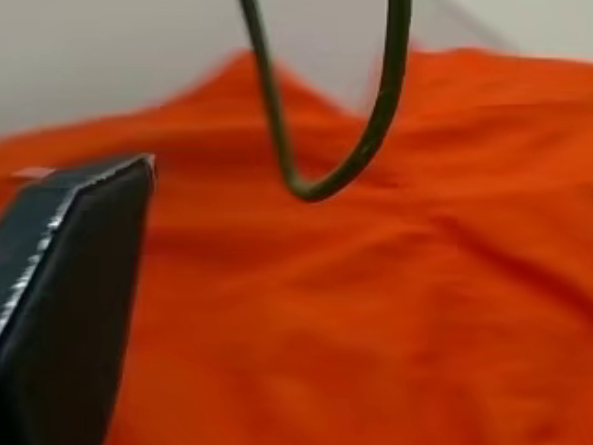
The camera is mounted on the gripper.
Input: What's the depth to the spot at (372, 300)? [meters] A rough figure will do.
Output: 0.32 meters
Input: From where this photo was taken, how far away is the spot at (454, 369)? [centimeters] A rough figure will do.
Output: 29 centimeters
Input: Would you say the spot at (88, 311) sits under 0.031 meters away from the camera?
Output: no
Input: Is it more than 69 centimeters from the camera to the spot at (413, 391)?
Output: no
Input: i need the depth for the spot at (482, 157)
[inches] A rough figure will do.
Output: 15 inches
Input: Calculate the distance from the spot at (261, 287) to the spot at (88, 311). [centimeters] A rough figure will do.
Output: 25 centimeters
